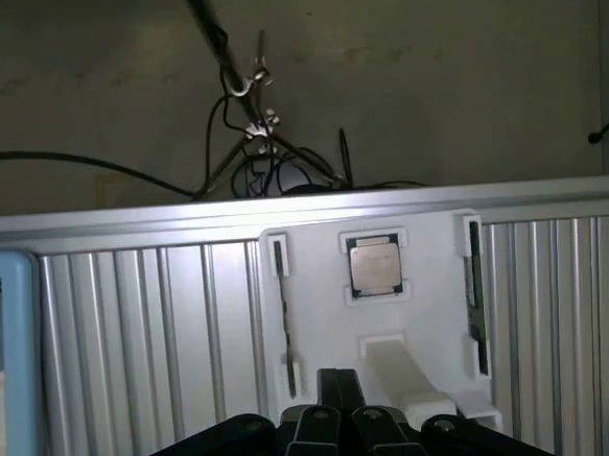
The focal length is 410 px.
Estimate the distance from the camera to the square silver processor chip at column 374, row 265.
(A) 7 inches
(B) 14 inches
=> (B) 14 inches
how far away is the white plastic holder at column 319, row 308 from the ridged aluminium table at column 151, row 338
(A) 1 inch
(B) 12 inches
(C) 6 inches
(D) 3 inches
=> (C) 6 inches
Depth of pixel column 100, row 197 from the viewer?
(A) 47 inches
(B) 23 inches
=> (A) 47 inches
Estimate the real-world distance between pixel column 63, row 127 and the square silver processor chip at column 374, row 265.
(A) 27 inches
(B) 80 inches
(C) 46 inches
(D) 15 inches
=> (C) 46 inches
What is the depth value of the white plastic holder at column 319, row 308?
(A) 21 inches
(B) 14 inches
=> (B) 14 inches
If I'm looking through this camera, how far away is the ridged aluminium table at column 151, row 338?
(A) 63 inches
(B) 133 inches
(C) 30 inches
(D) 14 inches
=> (D) 14 inches
